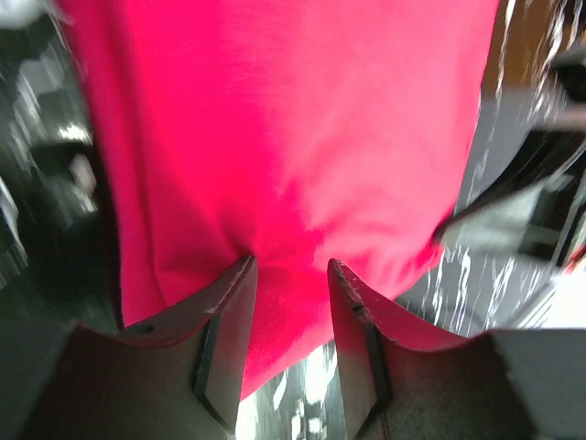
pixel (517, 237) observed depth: 25.6 centimetres
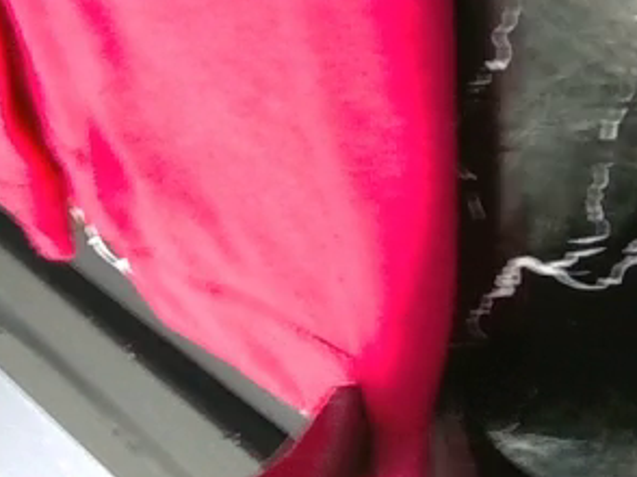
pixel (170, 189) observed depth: 16.4 centimetres
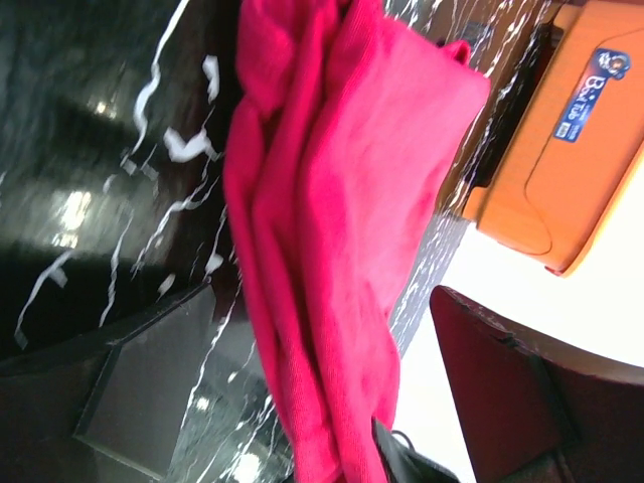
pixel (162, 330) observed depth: 10.7 centimetres
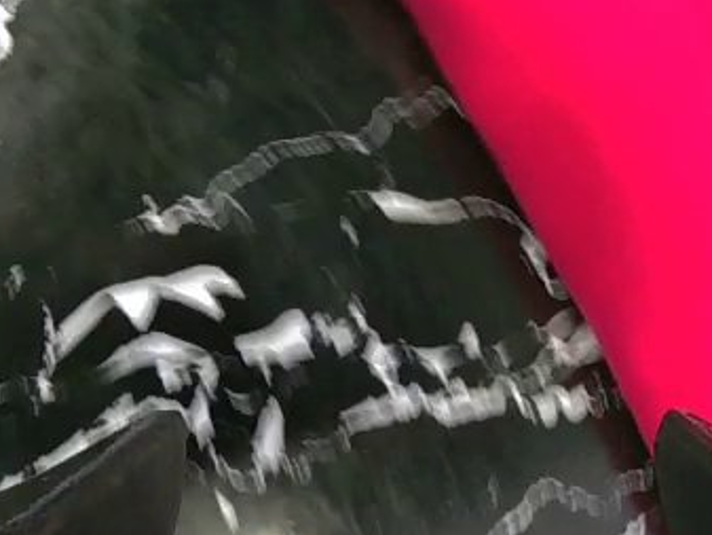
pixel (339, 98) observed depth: 16.5 centimetres
